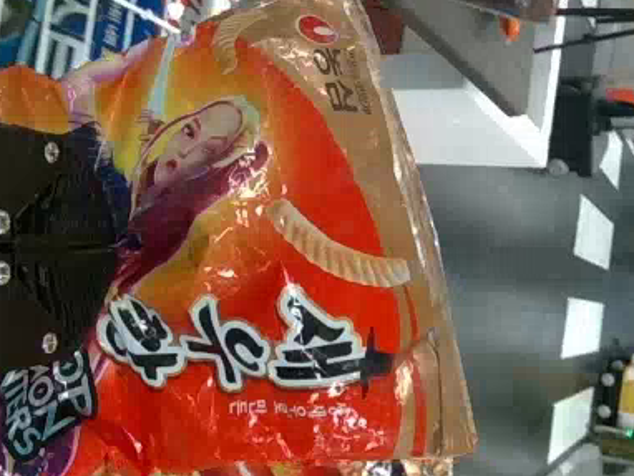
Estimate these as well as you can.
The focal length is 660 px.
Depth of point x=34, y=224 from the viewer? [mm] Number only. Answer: 143
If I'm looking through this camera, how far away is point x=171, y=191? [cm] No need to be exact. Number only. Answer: 20
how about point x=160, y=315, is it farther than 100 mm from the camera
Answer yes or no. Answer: Yes.
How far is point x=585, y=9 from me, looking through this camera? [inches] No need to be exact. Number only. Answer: 82
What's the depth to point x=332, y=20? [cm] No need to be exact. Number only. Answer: 23
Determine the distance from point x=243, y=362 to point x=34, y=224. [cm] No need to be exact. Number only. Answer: 7
